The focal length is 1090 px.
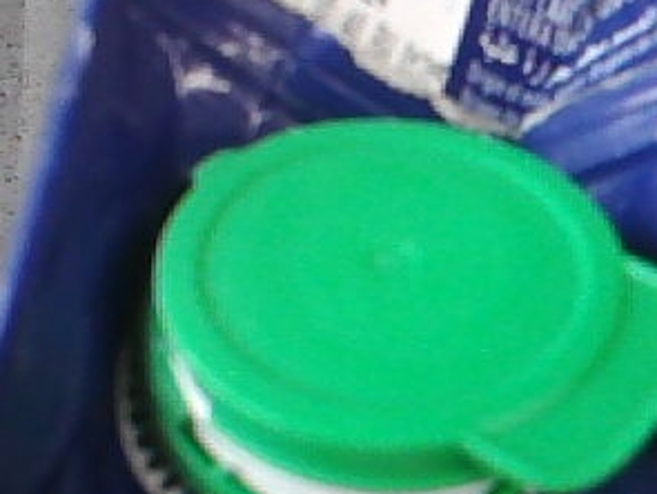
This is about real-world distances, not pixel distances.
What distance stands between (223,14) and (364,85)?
12 millimetres

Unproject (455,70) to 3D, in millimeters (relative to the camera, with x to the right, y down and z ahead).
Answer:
(10, -13, 82)

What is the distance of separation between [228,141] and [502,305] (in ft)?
0.077

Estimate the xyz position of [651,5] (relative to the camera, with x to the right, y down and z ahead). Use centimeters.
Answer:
(2.3, -1.7, 7.7)

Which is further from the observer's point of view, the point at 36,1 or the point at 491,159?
the point at 36,1

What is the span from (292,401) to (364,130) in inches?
0.83

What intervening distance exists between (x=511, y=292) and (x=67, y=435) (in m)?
0.028

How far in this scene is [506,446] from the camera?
0.060 m

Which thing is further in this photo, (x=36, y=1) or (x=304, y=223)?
(x=36, y=1)

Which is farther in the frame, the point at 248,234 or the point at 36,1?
the point at 36,1

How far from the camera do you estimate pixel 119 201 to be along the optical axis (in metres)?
0.069

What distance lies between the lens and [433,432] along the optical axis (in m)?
0.060

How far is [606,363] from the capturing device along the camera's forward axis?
0.064 m

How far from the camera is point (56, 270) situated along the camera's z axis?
0.213 feet

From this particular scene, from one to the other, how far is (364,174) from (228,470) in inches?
0.82

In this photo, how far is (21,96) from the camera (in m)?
0.442

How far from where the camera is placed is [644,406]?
6.2cm

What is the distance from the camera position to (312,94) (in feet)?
0.260

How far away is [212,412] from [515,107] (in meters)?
0.035

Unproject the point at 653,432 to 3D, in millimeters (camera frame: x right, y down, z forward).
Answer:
(20, 12, 68)

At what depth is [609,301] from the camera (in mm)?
65
